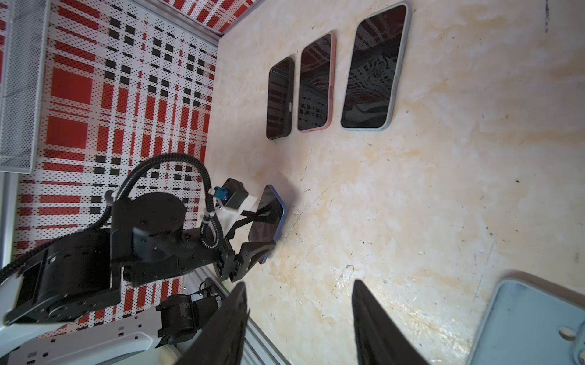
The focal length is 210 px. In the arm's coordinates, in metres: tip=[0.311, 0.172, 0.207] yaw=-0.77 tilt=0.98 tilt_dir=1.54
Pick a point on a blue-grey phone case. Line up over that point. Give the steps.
Blue-grey phone case: pixel (532, 323)
Where the gripper would land: (418, 250)
Offset right in the picture ≈ 0.079 m
Offset up in the picture ≈ -0.046 m
Picture right, in the arm's axes = (cos(yaw), sin(yaw)) = (cos(-0.77), sin(-0.77)) = (0.718, -0.696)
Picture up, in the arm's axes = (-sin(yaw), cos(yaw)) = (0.696, 0.718)
Move = offset right × picture right + offset up × picture up = 0.079 × (0.718, -0.696) + (-0.046) × (0.696, 0.718) = (0.025, -0.088) m
Target = tip + move = (0.311, 0.172) + (0.025, -0.088) = (0.336, 0.084) m
Length of the move = √(0.025² + (-0.088)²) = 0.091 m
Lined up before the move (within 0.02 m)? 0.091 ≥ 0.02, so no
